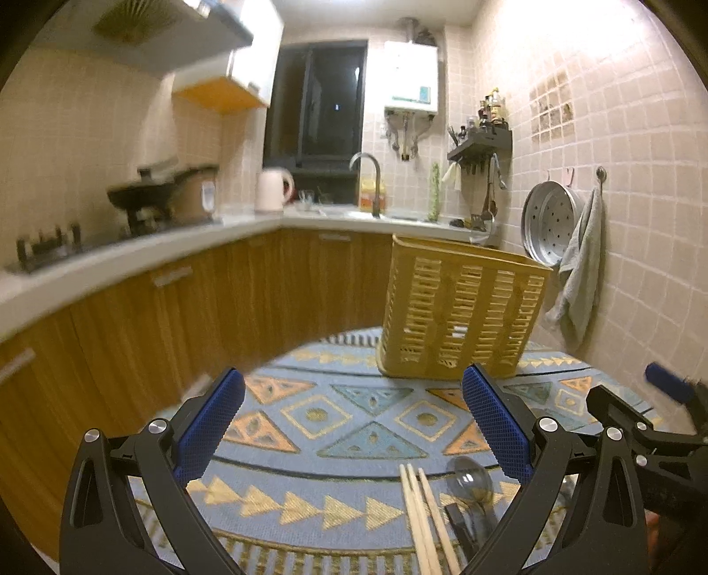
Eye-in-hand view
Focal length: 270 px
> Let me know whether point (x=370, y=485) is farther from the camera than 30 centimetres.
No.
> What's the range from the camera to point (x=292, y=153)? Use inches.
Approx. 68.4 inches.
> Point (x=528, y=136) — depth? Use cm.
Approx. 78.4 centimetres.
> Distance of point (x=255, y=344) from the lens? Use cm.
Approx. 111.0 centimetres.
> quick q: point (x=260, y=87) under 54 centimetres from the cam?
No.
